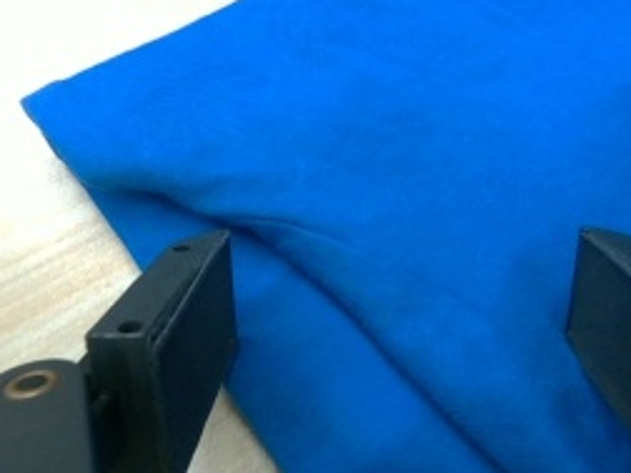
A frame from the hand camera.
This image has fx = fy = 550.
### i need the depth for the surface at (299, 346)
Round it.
Approximately 9 cm

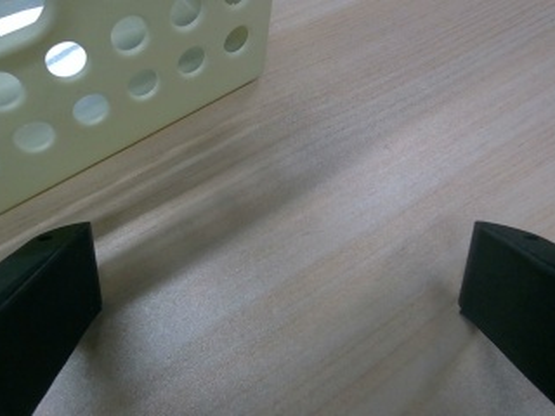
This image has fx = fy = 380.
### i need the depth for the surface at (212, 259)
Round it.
Approximately 10 cm

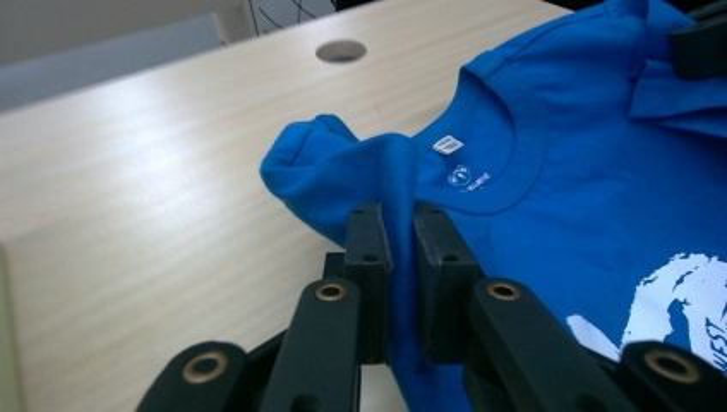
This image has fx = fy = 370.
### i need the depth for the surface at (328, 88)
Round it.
Approximately 31 cm

